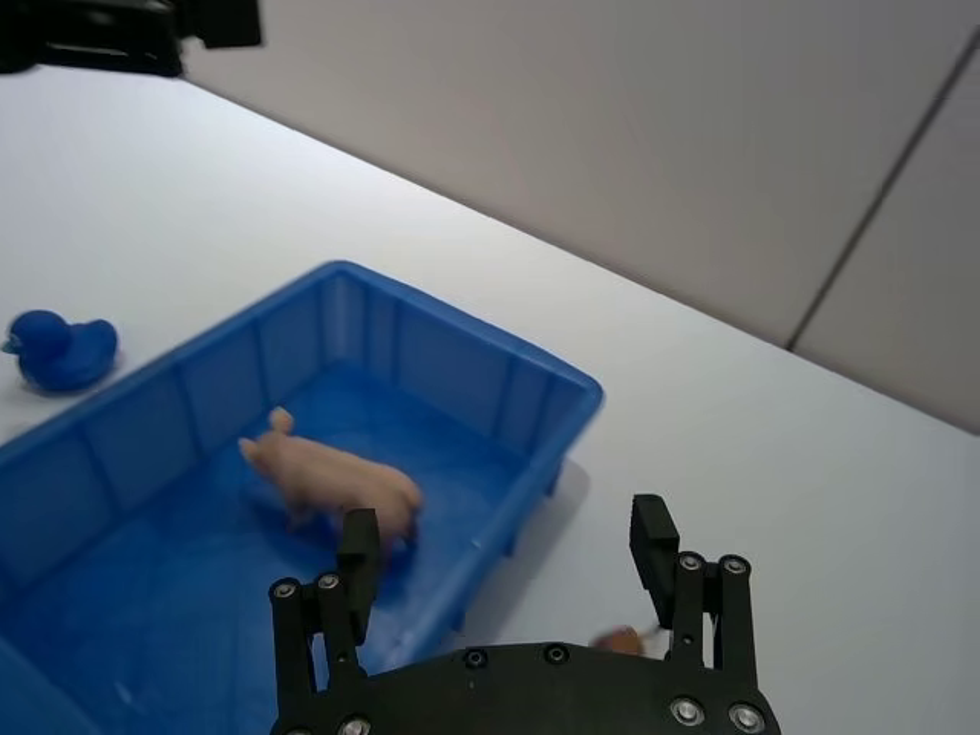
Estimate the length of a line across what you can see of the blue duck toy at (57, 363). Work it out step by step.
Real size ≈ 4.4 cm
Endpoints: (53, 394), (65, 320)
Apparent size = √((65 - 53)² + (394 - 320)²) = 75 px
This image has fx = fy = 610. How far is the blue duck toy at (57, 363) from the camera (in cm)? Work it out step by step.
Depth = focal length · real size / apparent size = 610 · 4.4 / 75 = 35.8 cm
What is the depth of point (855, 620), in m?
0.307
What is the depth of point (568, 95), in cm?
48.8
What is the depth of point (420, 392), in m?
0.368
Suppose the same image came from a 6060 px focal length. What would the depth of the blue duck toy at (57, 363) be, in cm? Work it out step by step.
Depth = focal length · real size / apparent size = 6060 · 4.4 / 75 = 355.5 cm
